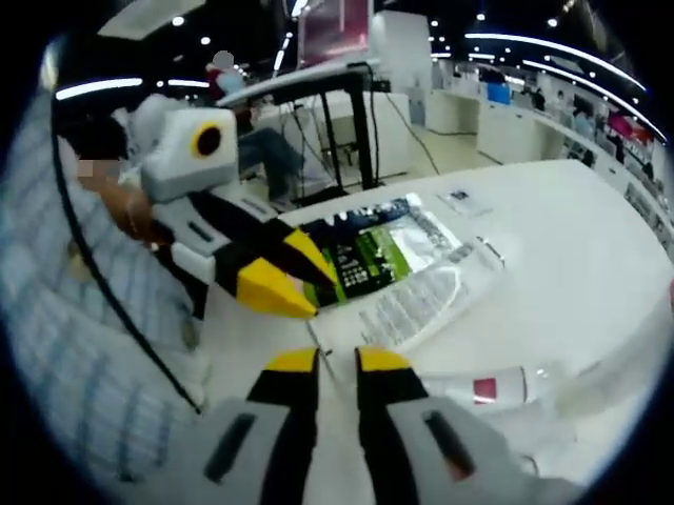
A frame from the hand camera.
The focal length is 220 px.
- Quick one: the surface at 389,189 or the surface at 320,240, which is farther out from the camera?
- the surface at 389,189
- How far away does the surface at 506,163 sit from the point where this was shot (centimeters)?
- 183.9 cm
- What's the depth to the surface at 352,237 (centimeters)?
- 22.9 cm
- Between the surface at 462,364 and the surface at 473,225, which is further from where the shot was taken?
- the surface at 473,225
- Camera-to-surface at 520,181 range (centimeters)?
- 28.4 cm
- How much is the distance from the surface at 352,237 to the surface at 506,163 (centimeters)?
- 268.8 cm
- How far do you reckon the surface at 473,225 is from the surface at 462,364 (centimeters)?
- 16.3 cm
